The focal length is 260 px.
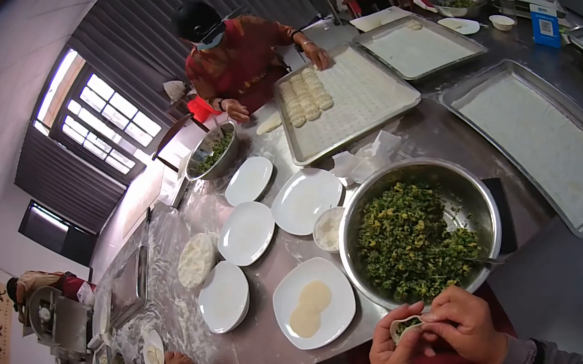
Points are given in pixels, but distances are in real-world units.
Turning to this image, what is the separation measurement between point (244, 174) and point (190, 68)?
2.010ft

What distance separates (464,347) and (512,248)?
0.254 meters

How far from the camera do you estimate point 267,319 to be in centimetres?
53.2

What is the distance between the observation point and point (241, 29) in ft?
3.049

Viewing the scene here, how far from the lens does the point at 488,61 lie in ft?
1.773

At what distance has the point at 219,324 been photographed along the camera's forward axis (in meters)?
0.542

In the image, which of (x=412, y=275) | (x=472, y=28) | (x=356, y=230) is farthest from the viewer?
(x=472, y=28)

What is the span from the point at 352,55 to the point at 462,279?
0.890m

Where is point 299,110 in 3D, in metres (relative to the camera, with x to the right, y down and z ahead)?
(0.022, -0.249, 0.853)

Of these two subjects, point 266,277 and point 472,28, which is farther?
point 472,28

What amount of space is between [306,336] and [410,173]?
16.23 inches

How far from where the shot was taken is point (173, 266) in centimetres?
83.5

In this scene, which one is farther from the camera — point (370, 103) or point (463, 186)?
point (370, 103)

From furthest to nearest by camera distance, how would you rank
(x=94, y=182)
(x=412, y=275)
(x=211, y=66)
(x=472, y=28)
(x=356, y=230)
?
1. (x=94, y=182)
2. (x=211, y=66)
3. (x=472, y=28)
4. (x=356, y=230)
5. (x=412, y=275)

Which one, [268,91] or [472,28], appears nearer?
[472,28]

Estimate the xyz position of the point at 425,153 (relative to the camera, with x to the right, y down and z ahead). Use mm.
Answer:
(307, -78, 534)

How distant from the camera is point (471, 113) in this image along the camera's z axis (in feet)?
1.676

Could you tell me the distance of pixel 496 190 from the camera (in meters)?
0.387

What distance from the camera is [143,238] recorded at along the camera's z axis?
1.115m

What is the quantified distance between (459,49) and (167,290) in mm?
1332

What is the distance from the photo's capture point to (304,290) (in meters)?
0.498

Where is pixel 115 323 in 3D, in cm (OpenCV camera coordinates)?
(-93.6, 64.3, 91.3)

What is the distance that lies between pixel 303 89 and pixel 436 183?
63.5cm
